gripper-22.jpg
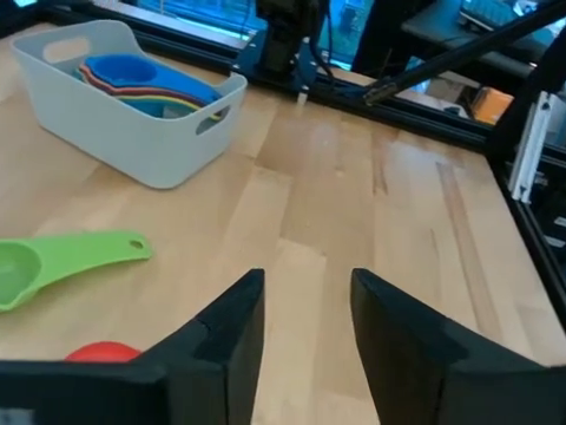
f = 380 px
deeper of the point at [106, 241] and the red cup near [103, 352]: the point at [106, 241]
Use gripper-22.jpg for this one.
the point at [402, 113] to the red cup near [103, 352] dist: 52.9 cm
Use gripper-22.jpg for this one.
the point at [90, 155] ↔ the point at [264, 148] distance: 19.2 cm
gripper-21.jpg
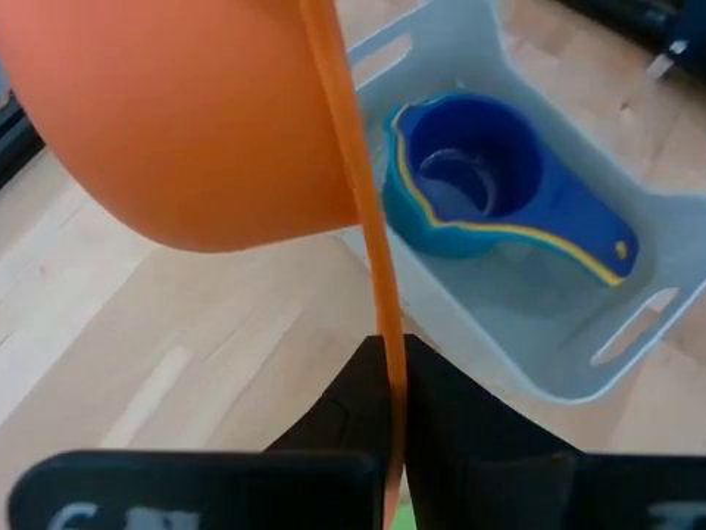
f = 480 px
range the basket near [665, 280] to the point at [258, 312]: 21.3 cm
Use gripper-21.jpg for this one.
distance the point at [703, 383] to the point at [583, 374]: 12.3 cm
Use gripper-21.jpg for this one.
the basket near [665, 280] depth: 23.7 cm
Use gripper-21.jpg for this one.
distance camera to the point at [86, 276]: 27.0 cm
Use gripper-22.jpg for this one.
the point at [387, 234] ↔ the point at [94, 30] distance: 38.7 cm
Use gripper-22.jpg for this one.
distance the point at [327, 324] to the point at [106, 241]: 18.2 cm
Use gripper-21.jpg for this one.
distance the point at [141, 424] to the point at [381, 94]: 22.8 cm
